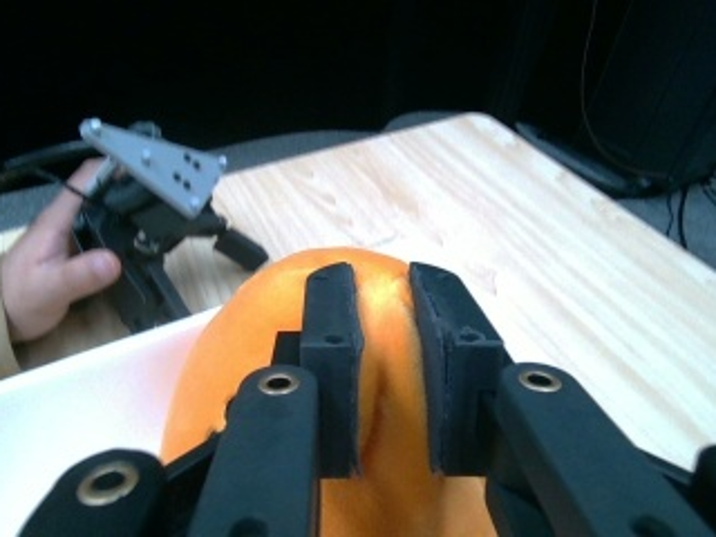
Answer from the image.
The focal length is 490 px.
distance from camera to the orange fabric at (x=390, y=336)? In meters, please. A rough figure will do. 0.09 m
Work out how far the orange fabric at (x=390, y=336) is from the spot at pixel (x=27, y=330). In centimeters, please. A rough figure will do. 28 cm
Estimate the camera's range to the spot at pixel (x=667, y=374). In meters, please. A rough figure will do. 0.34 m
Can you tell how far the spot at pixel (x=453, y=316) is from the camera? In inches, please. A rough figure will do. 3 in
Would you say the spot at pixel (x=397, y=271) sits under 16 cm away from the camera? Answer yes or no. Yes
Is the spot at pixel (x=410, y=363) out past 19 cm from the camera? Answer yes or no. No
